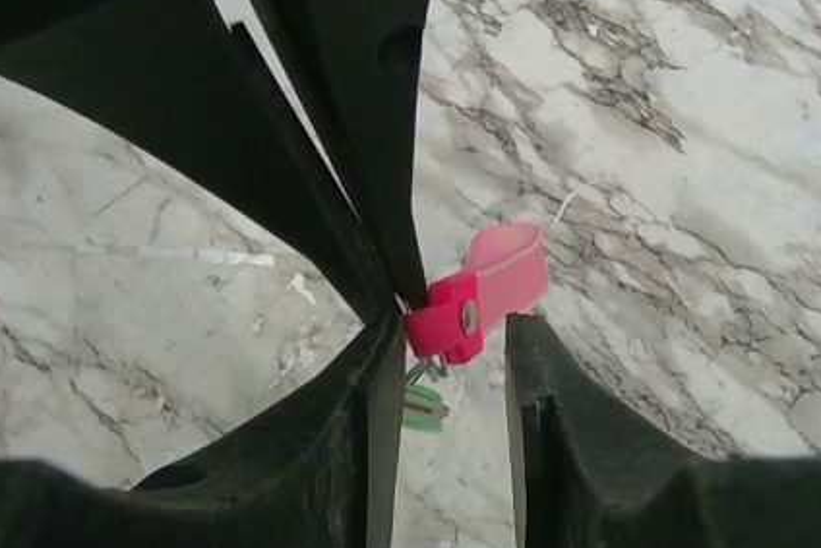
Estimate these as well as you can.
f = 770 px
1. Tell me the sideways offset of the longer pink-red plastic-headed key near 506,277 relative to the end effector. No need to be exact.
Right by 1 centimetre
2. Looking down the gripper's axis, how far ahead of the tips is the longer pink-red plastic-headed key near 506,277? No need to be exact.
Roughly 3 centimetres
